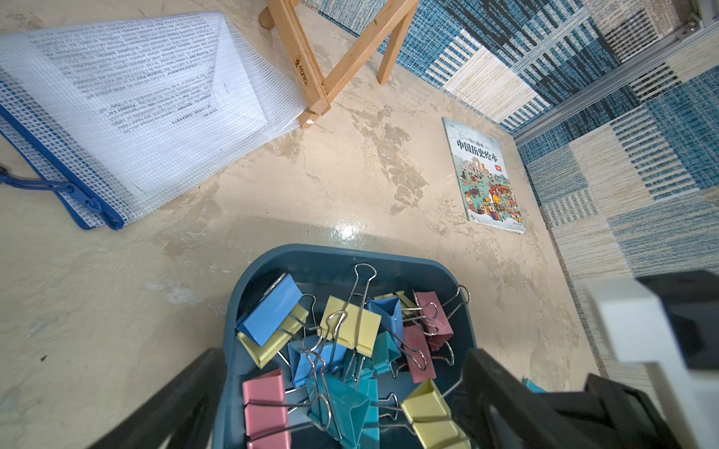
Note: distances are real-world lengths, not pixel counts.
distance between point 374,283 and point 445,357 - 10.9 cm
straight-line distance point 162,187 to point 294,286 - 13.6 cm
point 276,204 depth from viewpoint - 26.8 cm
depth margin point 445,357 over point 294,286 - 6.6 cm
